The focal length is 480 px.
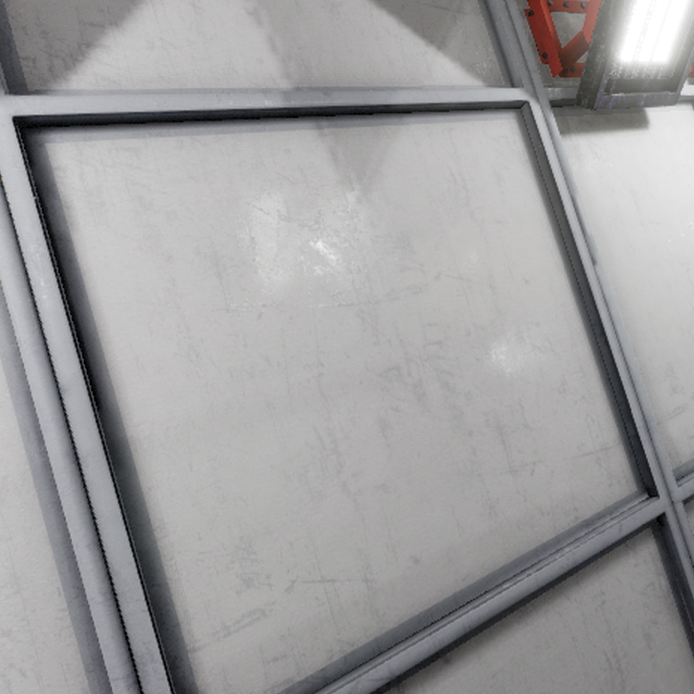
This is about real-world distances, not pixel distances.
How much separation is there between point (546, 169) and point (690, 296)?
1015mm

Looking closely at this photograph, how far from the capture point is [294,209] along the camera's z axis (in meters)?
1.68

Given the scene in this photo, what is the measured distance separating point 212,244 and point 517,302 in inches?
46.3

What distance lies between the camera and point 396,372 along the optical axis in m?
1.68

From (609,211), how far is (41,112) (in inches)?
87.3

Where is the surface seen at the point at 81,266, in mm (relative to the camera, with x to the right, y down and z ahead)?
(-745, -227, 1454)

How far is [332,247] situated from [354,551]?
1023 mm

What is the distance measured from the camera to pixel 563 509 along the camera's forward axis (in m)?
1.79

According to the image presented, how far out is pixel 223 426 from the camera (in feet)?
4.87

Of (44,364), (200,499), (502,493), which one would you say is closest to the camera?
(44,364)

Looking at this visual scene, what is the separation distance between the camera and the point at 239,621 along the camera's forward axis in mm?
1400

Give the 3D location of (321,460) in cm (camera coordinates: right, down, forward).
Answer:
(-7, 37, 155)

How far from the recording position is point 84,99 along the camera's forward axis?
4.88ft

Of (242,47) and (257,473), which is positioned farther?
(242,47)

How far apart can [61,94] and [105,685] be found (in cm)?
165

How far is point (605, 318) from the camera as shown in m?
1.96

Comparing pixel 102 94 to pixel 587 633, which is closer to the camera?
pixel 102 94

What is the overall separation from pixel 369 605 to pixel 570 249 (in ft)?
5.35

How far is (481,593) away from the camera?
1628 mm

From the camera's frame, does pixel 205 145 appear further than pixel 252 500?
Yes

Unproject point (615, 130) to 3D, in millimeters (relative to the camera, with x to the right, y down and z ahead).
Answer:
(1350, -1082, 2273)

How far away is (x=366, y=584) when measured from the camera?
1.52m

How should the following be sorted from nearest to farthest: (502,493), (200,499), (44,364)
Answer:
(44,364) < (200,499) < (502,493)
